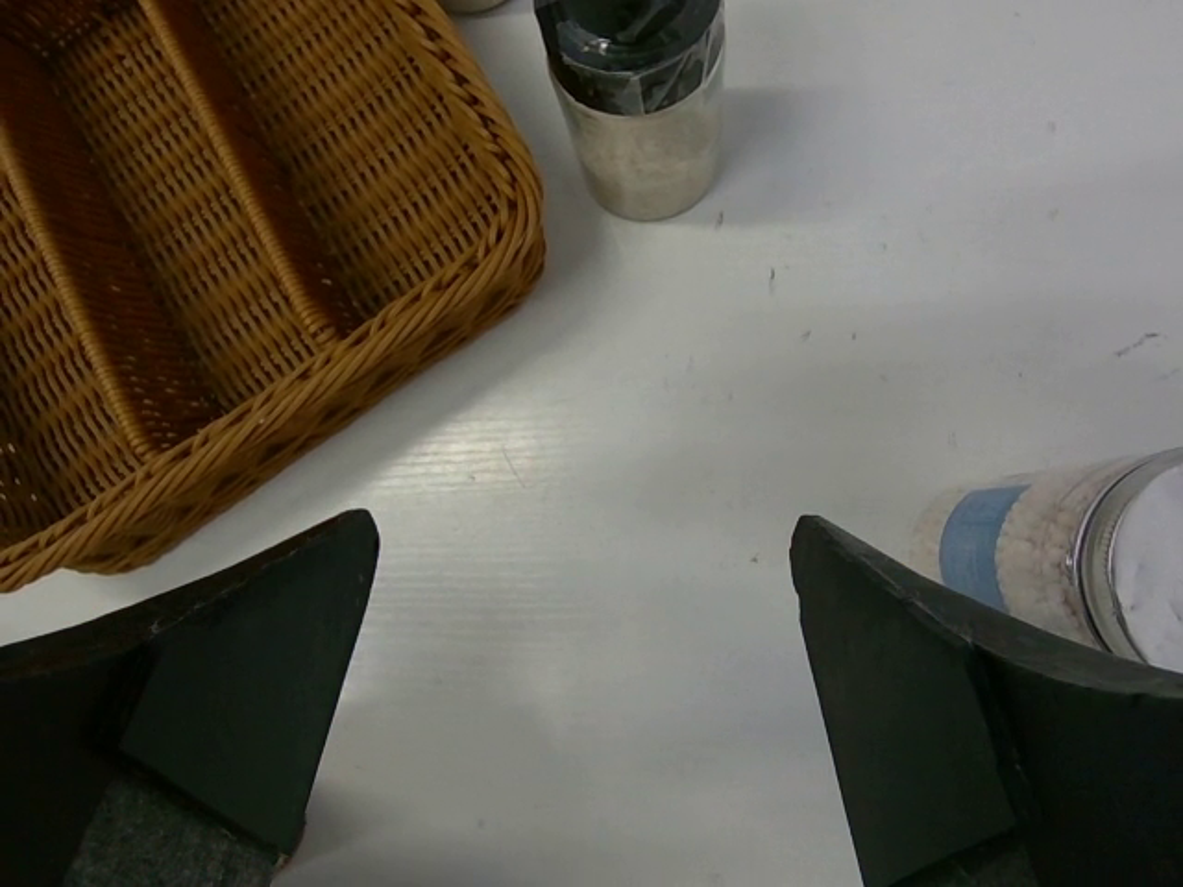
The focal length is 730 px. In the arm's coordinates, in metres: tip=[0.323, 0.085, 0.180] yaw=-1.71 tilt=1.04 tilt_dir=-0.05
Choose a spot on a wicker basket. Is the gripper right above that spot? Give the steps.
Wicker basket: pixel (268, 204)
Spot straight below the gripper: (660, 544)
Gap right in the image: about -0.155 m
Gap up in the image: about 0.138 m
Image right, in the arm's axes = (cos(yaw), sin(yaw)) = (cos(-1.71), sin(-1.71)) = (-0.139, -0.990)
Image up, in the arm's axes = (-sin(yaw), cos(yaw)) = (0.990, -0.139)
Move = gap right * image right + gap up * image up = -0.155 * (-0.139, -0.990) + 0.138 * (0.990, -0.139) = (0.158, 0.134) m
Goal = tip + move = (0.323, 0.085) + (0.158, 0.134) = (0.481, 0.219) m
Length of the move = sqrt(0.158^2 + 0.134^2) = 0.207 m
Lined up (within 0.02 m)? 0.207 >= 0.02, so no
